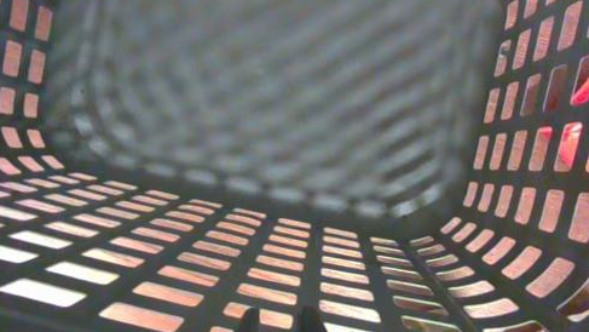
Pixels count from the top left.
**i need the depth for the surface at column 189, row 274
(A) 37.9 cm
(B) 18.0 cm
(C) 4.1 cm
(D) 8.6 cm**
(B) 18.0 cm

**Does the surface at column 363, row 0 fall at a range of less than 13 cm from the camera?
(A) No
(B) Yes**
(A) No

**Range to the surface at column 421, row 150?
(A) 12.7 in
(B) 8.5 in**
(A) 12.7 in

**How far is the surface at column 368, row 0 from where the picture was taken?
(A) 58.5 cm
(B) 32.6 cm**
(B) 32.6 cm

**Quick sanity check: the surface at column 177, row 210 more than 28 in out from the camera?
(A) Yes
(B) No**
(B) No

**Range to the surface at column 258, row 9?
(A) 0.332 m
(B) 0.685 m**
(A) 0.332 m

